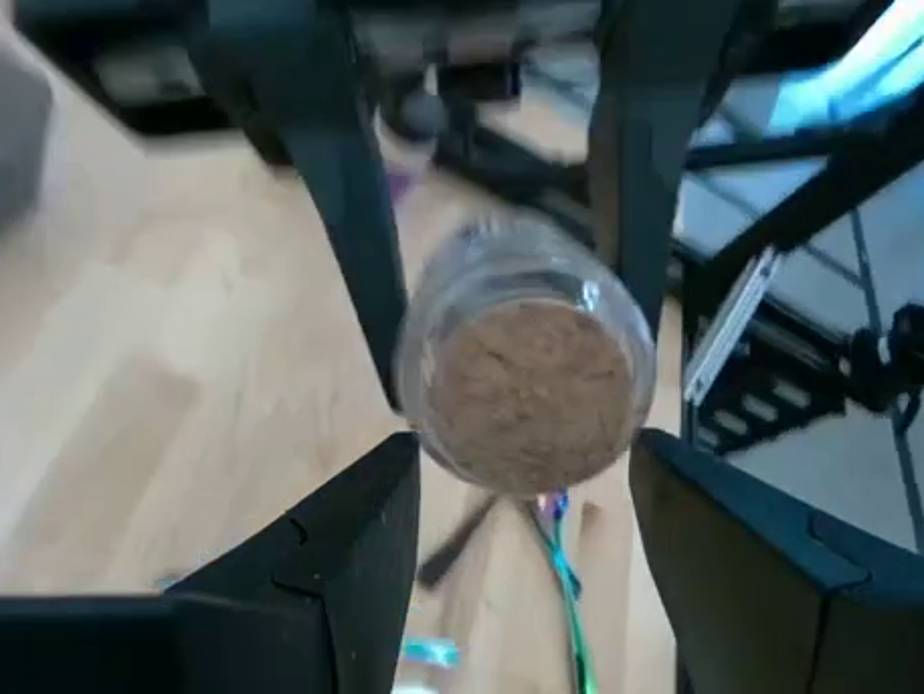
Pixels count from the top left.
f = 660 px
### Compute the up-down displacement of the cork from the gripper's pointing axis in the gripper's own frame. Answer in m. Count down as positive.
-0.019

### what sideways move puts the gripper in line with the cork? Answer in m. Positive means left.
-0.001

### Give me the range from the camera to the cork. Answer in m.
0.091

